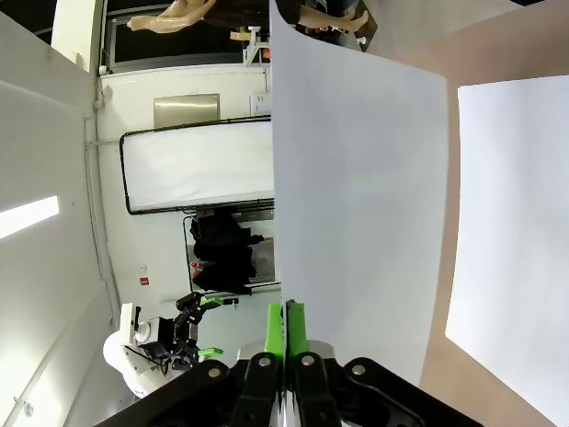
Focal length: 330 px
### Estimate the camera's range to the spot at pixel (46, 124). Roughly is fine. Reply in plain English.
257 cm from the camera.

### Estimate the camera's range to the spot at pixel (64, 250). Roughly is fine. Reply in plain English.
286 cm from the camera.

### Estimate the camera's range to the red wall sign @ (143, 281). Roughly is fine. Reply in plain English.
421 cm from the camera.

### Estimate the camera's range to the spot at pixel (269, 299). Roughly is fine. Reply in plain English.
447 cm from the camera.

